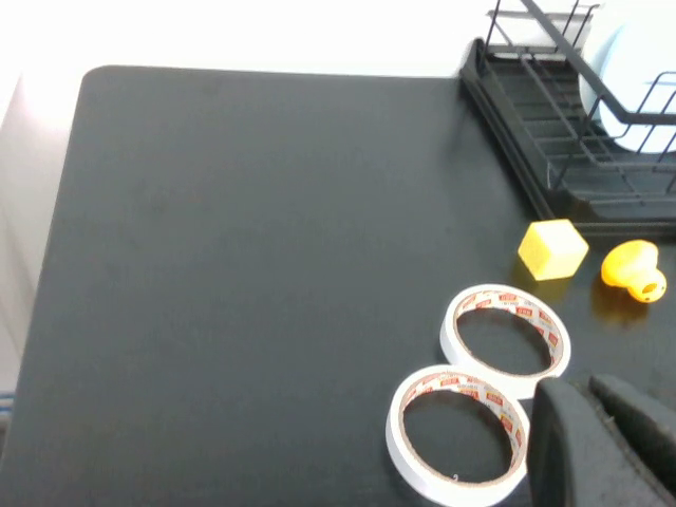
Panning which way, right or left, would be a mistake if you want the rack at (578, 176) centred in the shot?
left
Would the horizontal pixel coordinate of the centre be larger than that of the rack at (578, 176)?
no
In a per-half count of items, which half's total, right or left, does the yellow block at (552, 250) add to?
right
